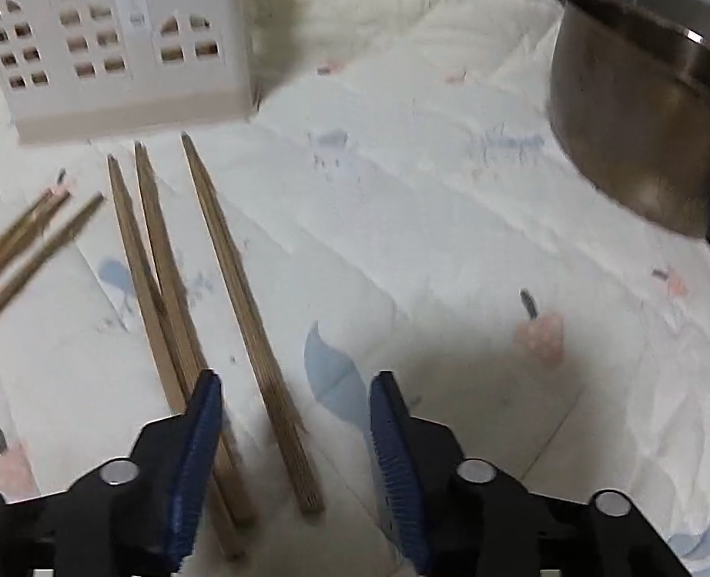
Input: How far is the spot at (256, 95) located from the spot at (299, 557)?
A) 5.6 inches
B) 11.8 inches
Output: B
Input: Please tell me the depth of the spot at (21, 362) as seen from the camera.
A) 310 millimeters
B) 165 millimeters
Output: B
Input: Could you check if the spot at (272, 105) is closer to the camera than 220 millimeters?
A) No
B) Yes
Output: A
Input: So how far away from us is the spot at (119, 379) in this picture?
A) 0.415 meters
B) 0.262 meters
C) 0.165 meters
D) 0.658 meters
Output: C
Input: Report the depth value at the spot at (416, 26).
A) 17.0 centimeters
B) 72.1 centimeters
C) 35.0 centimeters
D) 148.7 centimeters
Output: C
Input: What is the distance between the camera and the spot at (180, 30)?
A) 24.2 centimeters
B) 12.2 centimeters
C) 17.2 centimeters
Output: A
